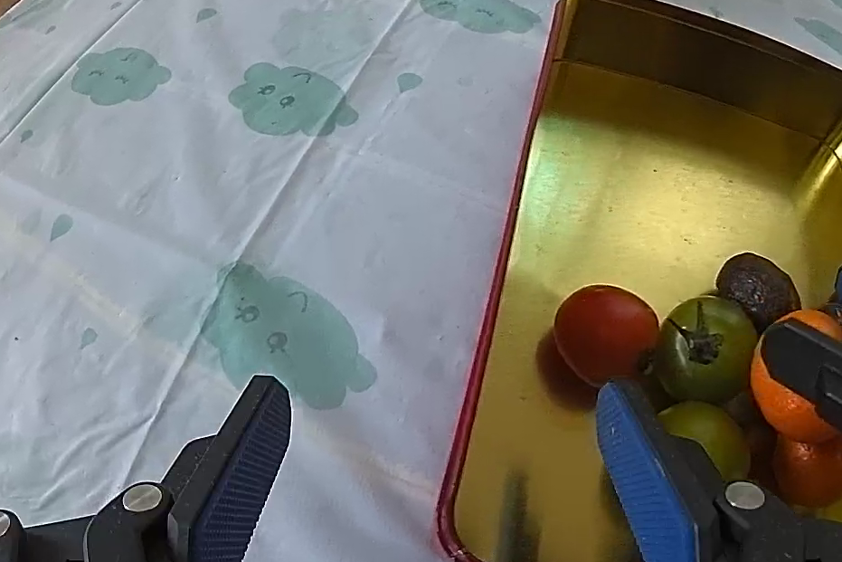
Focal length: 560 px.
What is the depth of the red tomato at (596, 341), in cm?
17.9
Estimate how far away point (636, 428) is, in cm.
9.5
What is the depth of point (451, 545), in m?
0.110
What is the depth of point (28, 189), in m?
0.211
